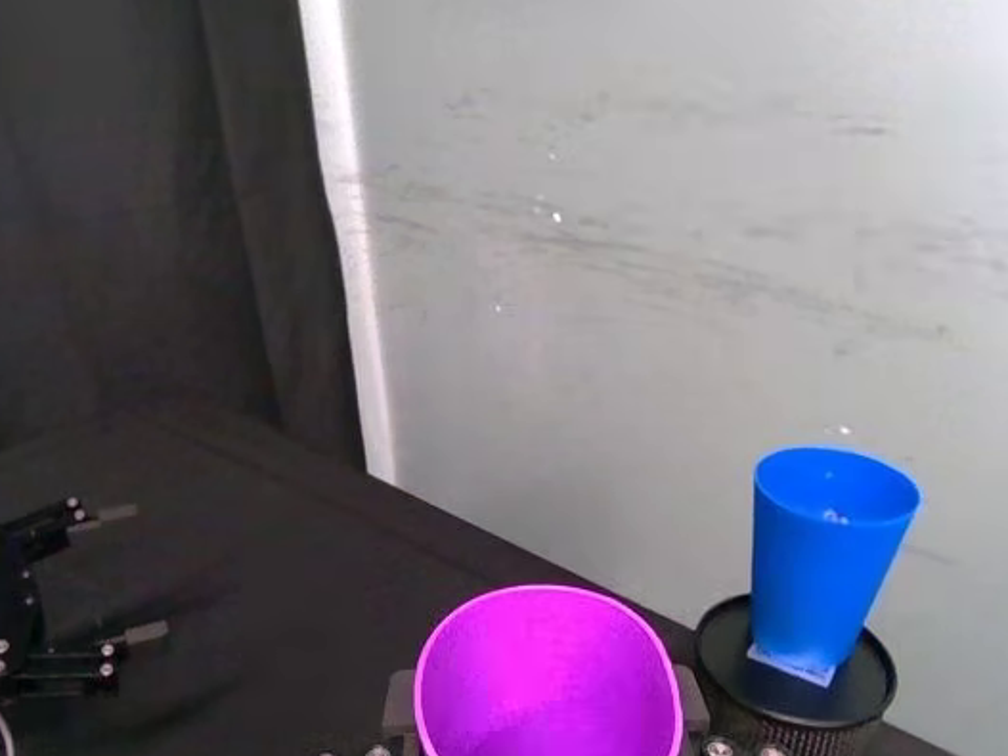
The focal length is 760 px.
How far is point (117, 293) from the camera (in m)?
0.783
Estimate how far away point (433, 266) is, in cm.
93.9
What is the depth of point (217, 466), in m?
0.702
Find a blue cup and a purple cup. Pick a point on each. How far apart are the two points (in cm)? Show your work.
Blue cup: at (808, 588), depth ~ 30.1 cm
Purple cup: at (549, 718), depth ~ 17.4 cm
Offset in the image plane ~ 11.5 cm
Depth offset = 30.1 - 17.4 = 12.7 cm
Distance = sqrt(offset in the image plane**2 + depth offset**2) = sqrt(11.5**2 + 12.7**2) = 17.1 cm
